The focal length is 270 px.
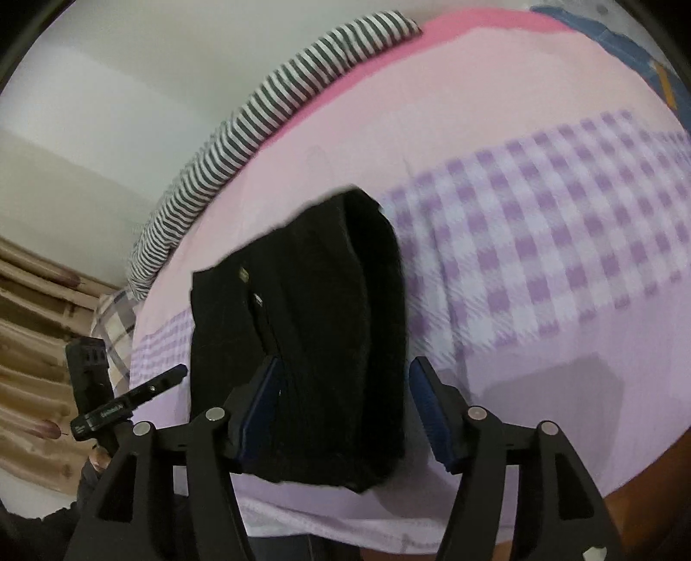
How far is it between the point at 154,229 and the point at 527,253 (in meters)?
0.686

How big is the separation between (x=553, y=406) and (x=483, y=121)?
0.212m

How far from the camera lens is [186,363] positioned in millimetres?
349

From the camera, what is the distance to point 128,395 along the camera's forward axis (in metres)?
0.179

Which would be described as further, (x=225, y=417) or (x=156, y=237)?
(x=156, y=237)

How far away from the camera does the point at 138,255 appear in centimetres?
55.8

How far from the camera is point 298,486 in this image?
16.9cm

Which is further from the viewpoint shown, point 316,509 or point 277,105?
point 277,105

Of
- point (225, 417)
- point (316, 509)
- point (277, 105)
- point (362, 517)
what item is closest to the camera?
point (225, 417)

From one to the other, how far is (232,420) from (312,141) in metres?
0.338

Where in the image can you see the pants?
(320, 345)

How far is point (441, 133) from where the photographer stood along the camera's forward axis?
0.614 ft

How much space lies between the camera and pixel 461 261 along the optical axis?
150mm

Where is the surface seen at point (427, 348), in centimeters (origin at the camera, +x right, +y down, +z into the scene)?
(4.9, 3.2, 14.8)

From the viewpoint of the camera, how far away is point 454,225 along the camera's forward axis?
0.160 meters

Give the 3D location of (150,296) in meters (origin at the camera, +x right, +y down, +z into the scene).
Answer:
(-0.562, 0.009, 0.624)

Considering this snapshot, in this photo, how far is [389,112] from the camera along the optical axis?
9.31 inches

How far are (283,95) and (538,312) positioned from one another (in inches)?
18.08
